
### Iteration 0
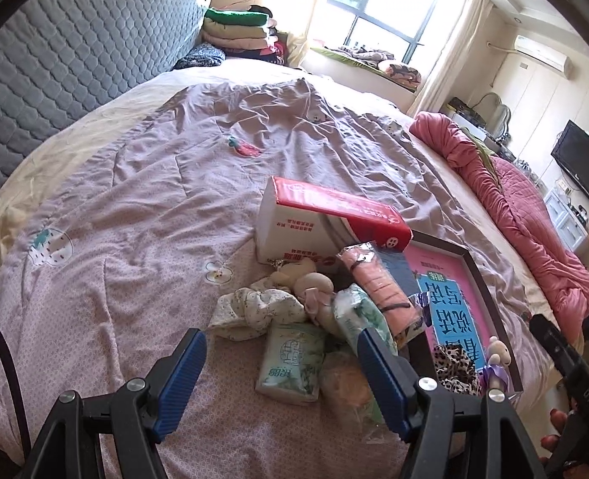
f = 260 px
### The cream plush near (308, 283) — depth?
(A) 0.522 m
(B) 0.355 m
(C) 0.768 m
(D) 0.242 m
D

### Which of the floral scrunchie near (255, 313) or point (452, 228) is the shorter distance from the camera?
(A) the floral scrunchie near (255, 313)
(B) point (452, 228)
A

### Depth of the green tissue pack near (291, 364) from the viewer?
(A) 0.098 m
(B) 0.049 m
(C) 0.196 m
C

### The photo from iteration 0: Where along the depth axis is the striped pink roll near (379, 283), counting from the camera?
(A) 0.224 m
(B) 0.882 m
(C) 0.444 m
A

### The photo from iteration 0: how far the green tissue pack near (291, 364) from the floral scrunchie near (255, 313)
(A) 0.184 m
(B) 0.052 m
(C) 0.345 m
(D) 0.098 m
B


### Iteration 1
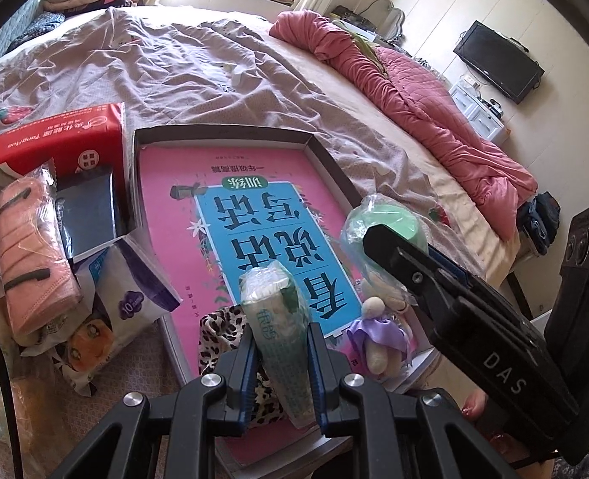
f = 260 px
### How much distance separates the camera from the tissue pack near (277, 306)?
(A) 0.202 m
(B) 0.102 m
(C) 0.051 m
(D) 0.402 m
B

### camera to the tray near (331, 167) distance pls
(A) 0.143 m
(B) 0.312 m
B

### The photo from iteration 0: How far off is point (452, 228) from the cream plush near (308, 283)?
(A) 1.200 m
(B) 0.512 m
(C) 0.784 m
B


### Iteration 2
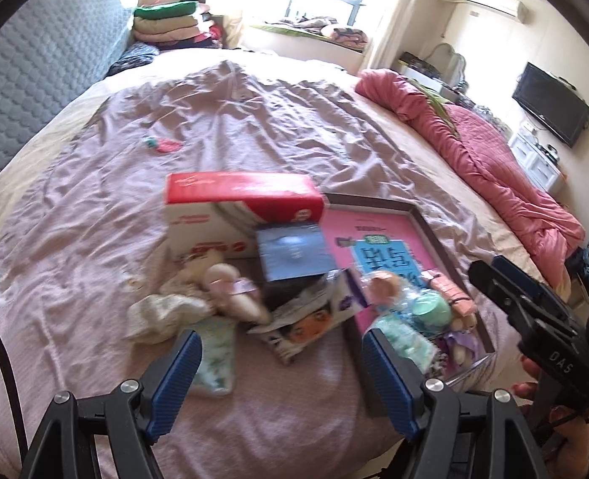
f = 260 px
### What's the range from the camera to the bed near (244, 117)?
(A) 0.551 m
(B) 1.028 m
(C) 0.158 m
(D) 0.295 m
A

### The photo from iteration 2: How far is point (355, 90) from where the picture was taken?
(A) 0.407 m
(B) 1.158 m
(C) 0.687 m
B

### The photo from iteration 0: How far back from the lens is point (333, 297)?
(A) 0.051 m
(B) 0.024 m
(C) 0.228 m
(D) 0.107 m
C

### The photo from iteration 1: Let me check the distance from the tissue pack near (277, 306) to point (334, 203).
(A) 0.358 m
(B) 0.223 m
B

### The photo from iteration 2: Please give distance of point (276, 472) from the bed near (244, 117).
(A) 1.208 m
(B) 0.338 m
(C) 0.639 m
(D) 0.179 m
C

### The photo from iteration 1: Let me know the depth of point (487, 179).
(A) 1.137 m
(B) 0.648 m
B

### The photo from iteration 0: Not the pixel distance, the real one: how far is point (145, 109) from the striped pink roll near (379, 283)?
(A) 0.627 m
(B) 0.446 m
A

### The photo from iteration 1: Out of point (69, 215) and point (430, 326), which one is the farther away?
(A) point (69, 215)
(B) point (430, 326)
B

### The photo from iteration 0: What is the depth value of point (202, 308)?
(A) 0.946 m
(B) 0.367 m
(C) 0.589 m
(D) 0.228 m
D

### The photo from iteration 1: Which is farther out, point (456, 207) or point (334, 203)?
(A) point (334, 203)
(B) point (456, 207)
B

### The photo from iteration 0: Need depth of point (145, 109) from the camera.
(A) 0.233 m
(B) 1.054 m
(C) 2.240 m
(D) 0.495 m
D

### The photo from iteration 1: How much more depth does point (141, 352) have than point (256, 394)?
0.024 m

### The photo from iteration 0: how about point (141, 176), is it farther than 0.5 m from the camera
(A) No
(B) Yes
A

